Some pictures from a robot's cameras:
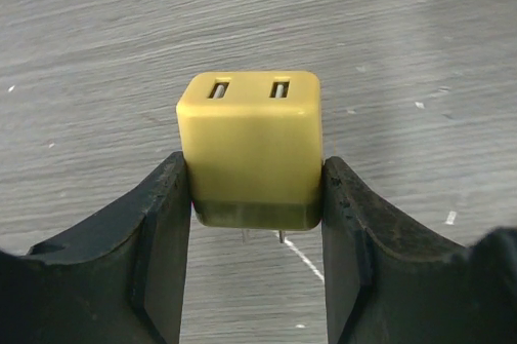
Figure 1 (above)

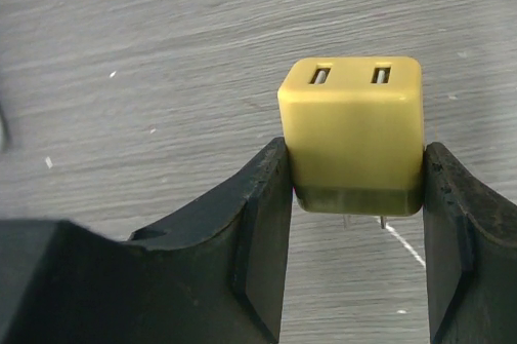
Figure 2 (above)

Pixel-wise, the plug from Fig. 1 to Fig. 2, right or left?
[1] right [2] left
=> 1
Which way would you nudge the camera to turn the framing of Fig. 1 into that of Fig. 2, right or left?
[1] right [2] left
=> 2
